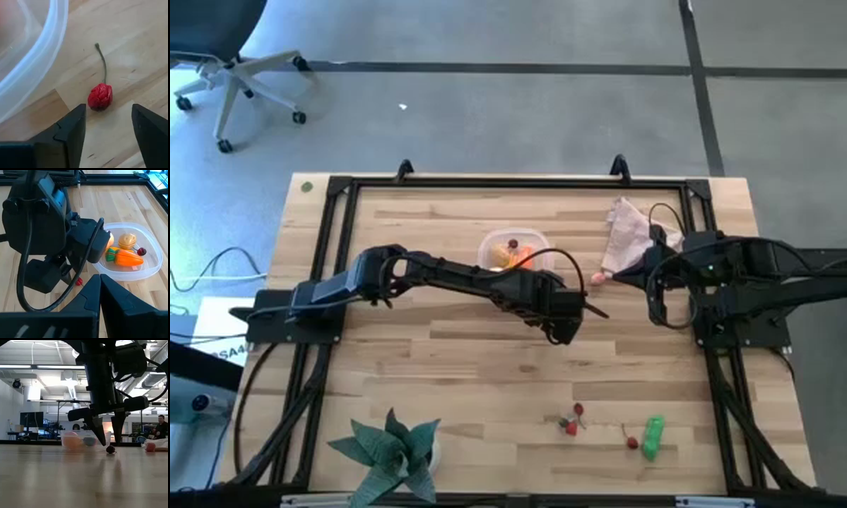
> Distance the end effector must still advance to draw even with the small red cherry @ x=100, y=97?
about 1.1 centimetres
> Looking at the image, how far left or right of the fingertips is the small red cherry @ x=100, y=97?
0.8 centimetres left
